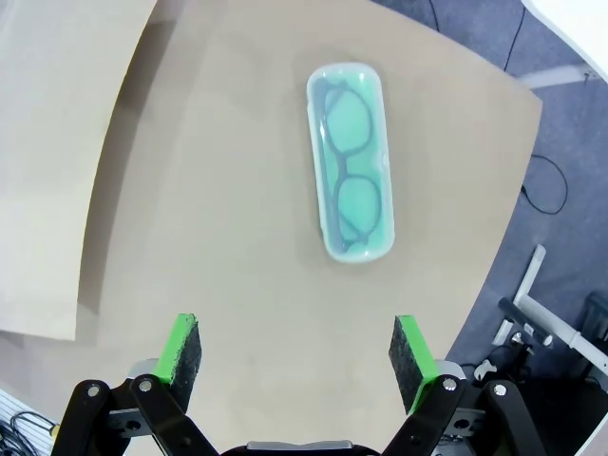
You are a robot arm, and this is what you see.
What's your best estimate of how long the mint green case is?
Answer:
17.0 centimetres
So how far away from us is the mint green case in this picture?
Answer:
26.8 centimetres
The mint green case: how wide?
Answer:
6.2 centimetres
